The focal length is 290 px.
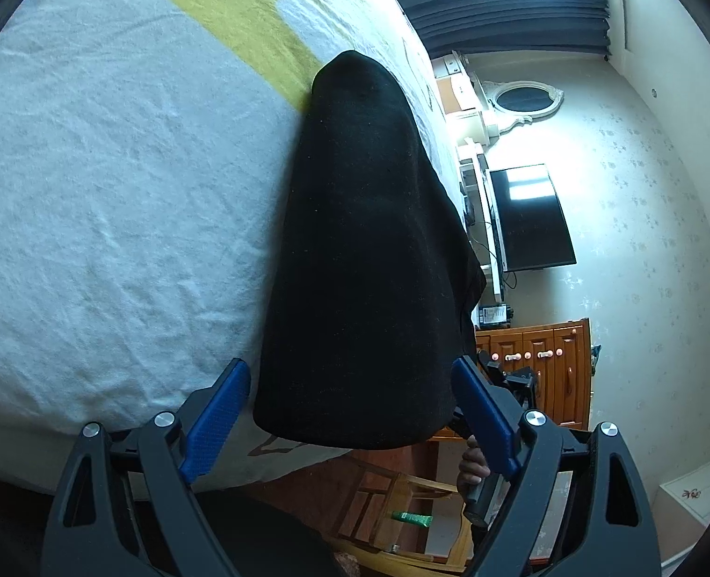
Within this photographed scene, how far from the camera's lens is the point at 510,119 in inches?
79.27

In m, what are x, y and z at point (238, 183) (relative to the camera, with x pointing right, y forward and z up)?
(-0.050, 0.111, 0.045)

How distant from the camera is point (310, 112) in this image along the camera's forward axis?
0.15 m

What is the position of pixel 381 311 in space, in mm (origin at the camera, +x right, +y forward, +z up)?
(11, 116, -9)

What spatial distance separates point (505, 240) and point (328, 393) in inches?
72.43

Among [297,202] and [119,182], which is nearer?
[119,182]

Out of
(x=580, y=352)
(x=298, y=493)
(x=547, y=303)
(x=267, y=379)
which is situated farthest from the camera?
(x=547, y=303)

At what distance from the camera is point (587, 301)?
4.821 ft

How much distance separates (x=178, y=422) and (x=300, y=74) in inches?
8.14

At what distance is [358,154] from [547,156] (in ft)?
8.33

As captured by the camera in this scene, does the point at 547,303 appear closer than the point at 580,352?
No

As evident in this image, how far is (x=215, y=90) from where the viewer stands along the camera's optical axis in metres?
0.10

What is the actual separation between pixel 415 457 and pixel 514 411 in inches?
67.25

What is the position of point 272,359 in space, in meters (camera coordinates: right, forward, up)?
(-0.032, 0.106, -0.028)

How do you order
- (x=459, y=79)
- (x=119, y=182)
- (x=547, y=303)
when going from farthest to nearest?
(x=459, y=79), (x=547, y=303), (x=119, y=182)

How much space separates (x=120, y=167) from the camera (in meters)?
0.06

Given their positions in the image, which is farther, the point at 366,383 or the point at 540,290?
the point at 540,290

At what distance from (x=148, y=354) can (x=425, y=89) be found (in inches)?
37.82

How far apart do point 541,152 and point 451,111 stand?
0.84 meters

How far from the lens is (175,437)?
63 mm

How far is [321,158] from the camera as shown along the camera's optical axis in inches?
5.07

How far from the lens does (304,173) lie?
12.9 cm

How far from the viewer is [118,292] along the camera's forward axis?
6.3 cm
